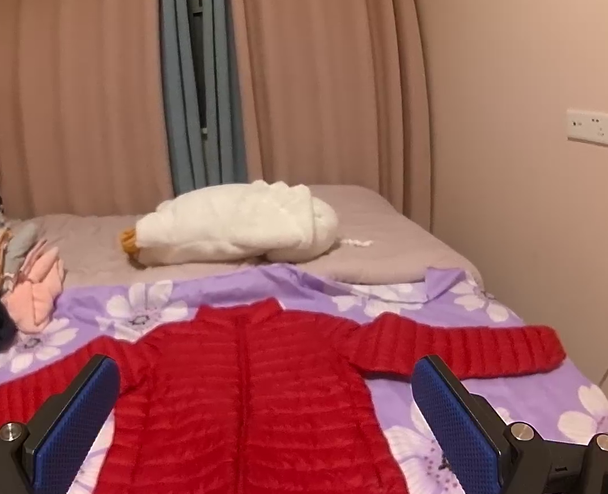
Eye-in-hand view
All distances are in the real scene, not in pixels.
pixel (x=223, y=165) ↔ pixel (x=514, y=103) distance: 123.4 centimetres
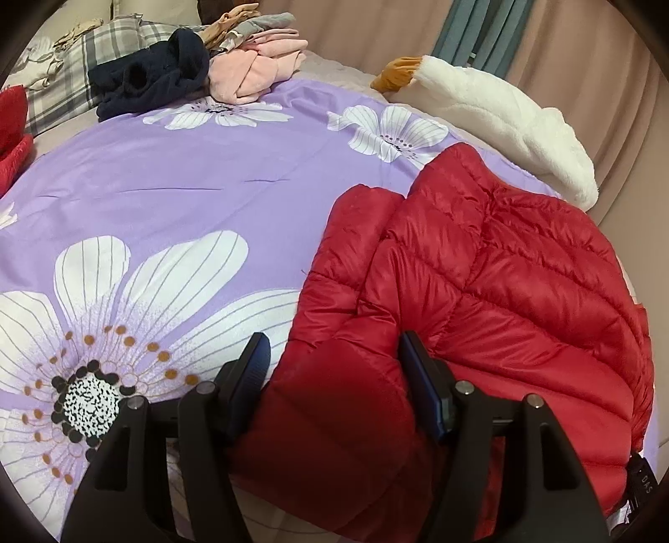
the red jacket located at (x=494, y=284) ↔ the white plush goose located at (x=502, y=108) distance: 49.5 centimetres
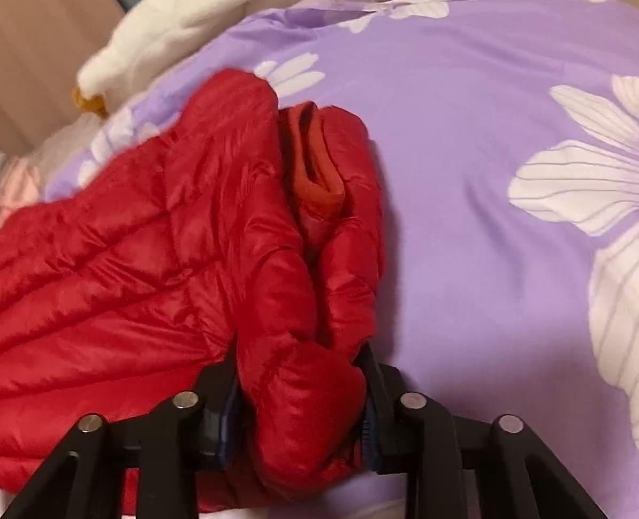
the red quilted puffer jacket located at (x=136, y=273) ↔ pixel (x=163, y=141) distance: 10.2 centimetres
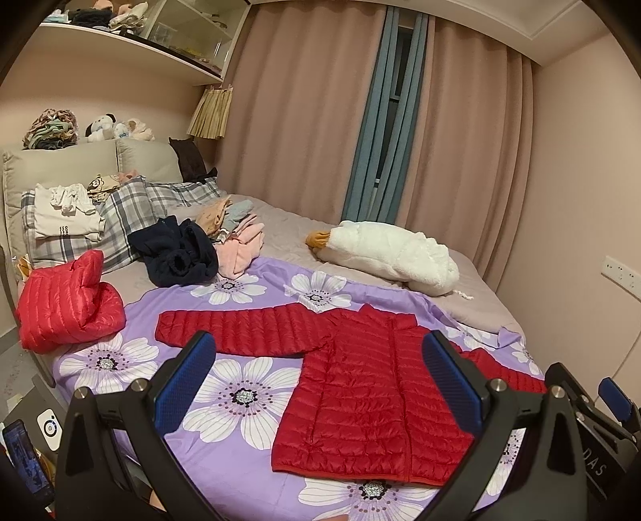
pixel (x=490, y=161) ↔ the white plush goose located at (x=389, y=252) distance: 117.5 centimetres
